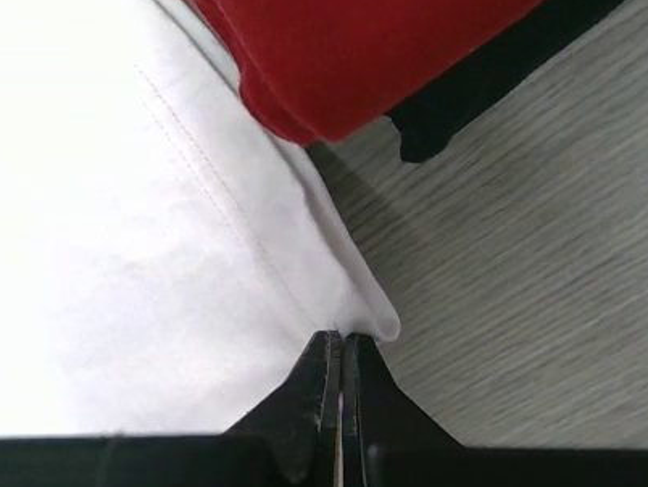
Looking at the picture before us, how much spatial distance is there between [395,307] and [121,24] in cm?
11.8

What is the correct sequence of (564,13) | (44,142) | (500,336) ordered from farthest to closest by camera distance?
1. (44,142)
2. (500,336)
3. (564,13)

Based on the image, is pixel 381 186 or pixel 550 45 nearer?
pixel 550 45

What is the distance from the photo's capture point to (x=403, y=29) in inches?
4.01

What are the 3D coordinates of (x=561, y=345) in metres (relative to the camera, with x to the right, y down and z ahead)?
(0.068, 0.029, 0.175)

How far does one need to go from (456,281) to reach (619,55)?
0.242ft

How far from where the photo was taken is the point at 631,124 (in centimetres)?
16.2

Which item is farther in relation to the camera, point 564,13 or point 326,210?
point 326,210

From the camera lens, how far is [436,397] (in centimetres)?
19.0

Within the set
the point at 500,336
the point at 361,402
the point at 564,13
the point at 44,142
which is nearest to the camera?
the point at 361,402

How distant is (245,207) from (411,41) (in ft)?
0.306

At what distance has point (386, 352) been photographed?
0.636 ft

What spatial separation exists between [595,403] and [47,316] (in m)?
0.176

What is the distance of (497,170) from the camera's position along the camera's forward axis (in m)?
0.175

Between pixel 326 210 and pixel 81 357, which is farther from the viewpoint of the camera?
pixel 81 357

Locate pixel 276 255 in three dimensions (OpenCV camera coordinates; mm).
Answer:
(-13, 4, 182)

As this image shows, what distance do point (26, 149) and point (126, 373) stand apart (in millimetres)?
79

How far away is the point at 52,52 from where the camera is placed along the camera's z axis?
203mm

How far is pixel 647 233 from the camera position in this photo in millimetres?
164

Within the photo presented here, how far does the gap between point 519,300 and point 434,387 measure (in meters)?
0.038

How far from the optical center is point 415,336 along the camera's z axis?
0.622 feet

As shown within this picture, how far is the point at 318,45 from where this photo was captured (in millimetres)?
104

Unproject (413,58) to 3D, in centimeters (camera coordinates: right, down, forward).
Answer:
(1.5, -3.0, 10.5)
